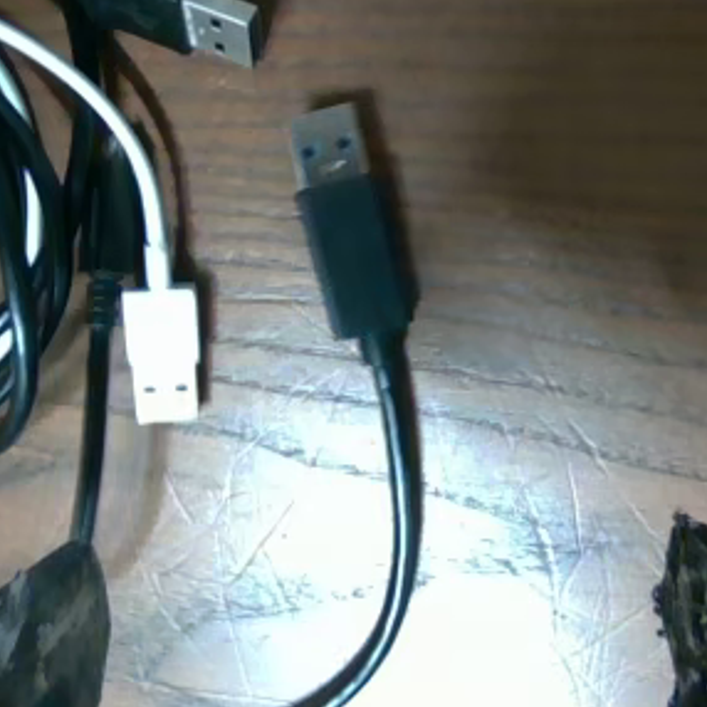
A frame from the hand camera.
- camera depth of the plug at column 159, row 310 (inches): 6
